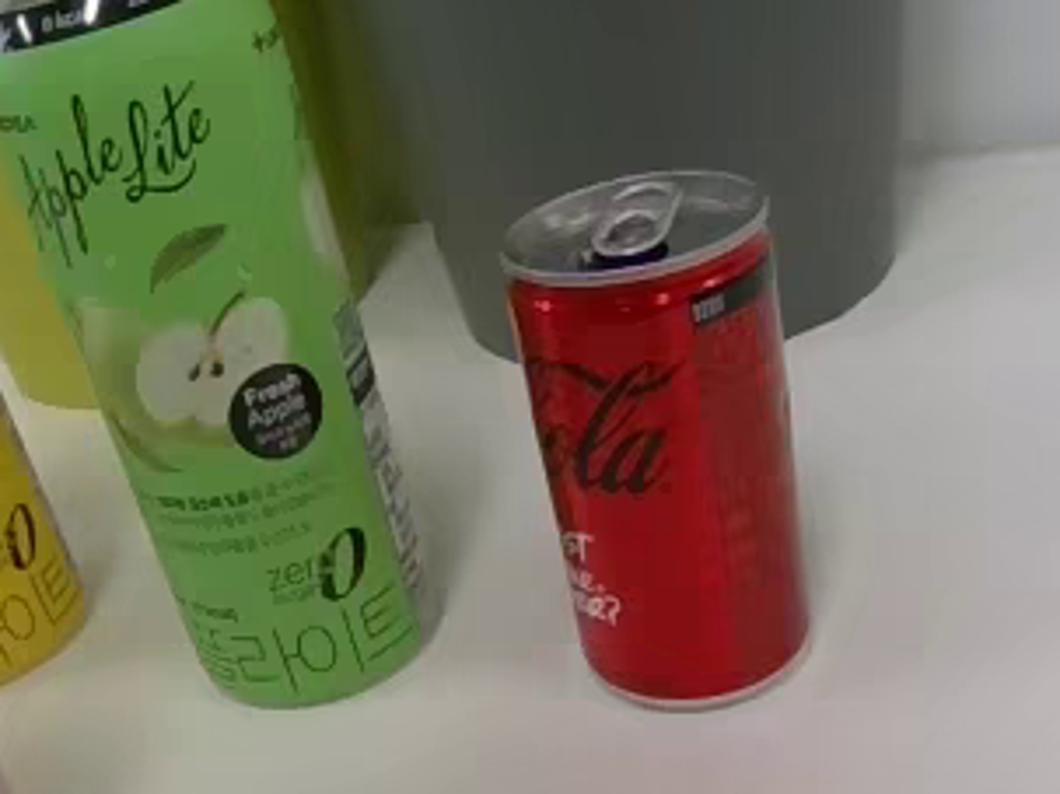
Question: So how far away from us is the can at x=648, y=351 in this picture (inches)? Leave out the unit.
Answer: 10.0

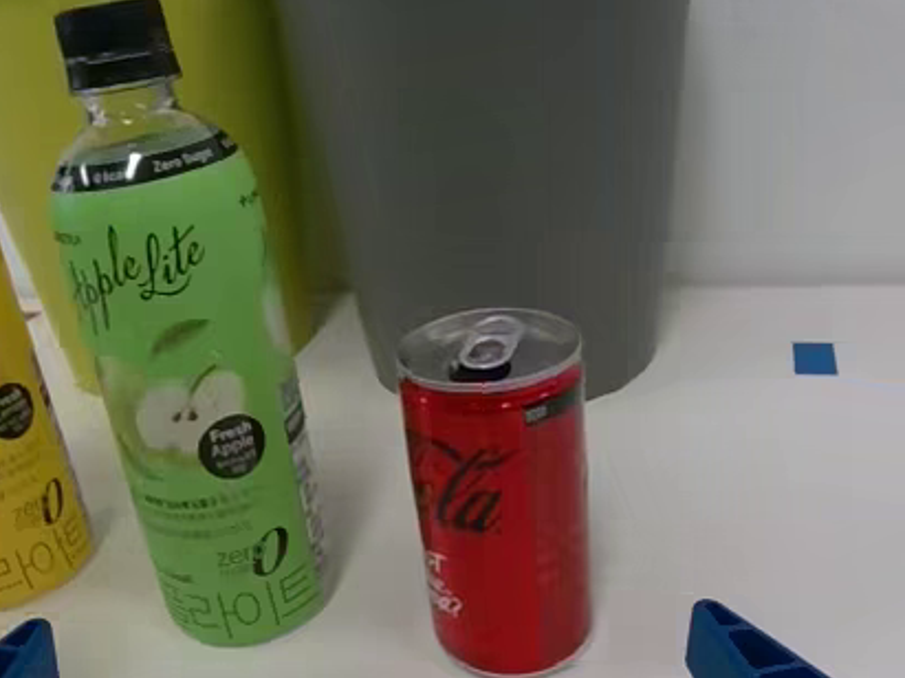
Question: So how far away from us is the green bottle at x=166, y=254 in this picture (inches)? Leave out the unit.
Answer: 9.4

